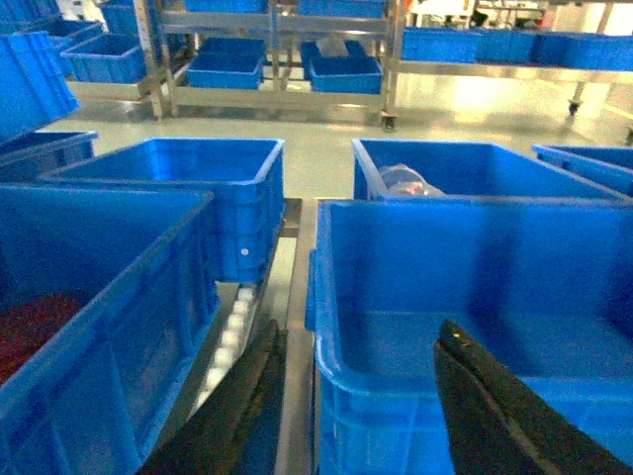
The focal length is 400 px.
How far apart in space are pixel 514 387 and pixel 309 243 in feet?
2.157

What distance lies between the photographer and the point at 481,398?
0.251ft

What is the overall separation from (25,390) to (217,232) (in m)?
0.386

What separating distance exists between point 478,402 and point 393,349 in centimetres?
43.6

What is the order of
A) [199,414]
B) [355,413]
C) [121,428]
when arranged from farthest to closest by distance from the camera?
1. [121,428]
2. [355,413]
3. [199,414]

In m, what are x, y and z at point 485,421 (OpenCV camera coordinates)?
(0.029, 0.032, 0.073)

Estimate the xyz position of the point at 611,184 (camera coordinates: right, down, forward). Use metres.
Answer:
(0.510, -0.111, 0.714)

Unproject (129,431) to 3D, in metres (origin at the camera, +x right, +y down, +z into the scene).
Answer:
(-0.153, 0.144, 0.312)

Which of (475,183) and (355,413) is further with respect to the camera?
(475,183)

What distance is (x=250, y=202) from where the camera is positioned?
56.8 centimetres

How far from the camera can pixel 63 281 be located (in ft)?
1.868

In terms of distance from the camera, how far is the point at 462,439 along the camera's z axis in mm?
83

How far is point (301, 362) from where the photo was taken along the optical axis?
459 mm

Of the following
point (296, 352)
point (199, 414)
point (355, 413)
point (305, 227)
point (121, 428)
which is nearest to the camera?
point (199, 414)

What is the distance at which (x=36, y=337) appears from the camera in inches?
17.41

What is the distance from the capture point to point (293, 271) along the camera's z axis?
0.625 meters

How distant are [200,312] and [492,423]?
1.508ft

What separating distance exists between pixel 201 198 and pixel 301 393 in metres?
0.270

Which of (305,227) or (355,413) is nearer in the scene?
(355,413)

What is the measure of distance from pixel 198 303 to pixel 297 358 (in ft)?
0.445

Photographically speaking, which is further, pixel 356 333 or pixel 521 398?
pixel 356 333

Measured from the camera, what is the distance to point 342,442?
0.743 ft

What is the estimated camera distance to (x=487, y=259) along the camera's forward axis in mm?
533
